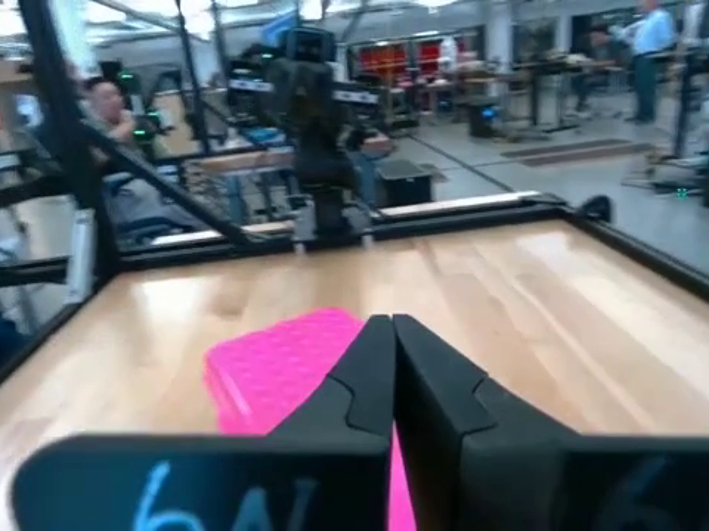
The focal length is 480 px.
viewer distance to the surface at <597, 152>: 4389mm
the surface at <135, 167> camera distance: 684mm
the surface at <600, 92> depth estimate: 4881mm
farther target (the surface at <597, 216>, the surface at <680, 362>): the surface at <597, 216>
the surface at <635, 275> depth: 547mm
